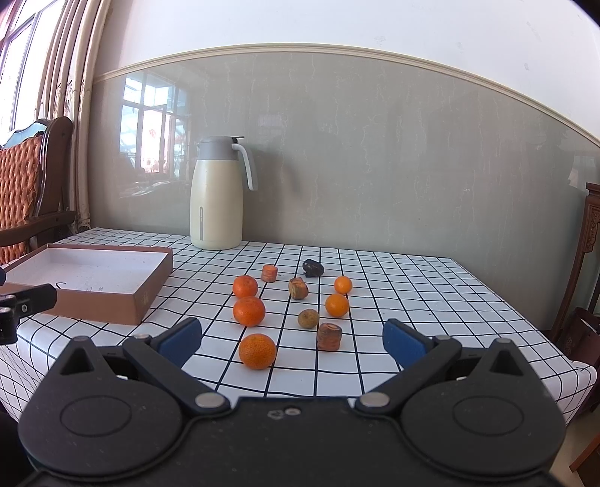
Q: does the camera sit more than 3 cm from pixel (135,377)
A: yes
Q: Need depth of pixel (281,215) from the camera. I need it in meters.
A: 0.769 m
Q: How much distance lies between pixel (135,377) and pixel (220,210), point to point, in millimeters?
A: 594 mm
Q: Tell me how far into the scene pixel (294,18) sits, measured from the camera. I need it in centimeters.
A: 61.1 cm
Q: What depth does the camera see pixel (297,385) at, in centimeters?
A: 26.1 cm
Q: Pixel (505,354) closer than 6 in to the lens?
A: yes
